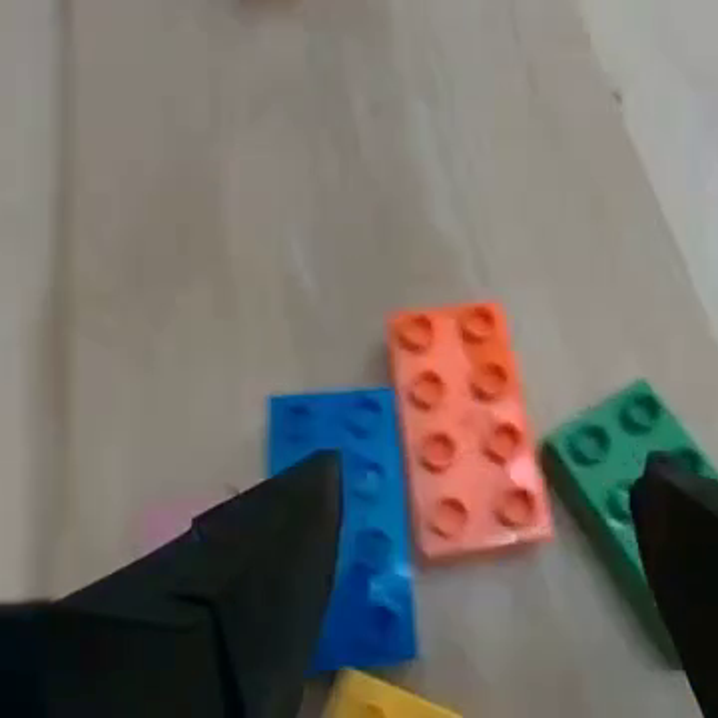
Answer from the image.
Input: Fingertips to the orange block @ (463, 427): how far, in m?
Output: Approximately 0.051 meters.
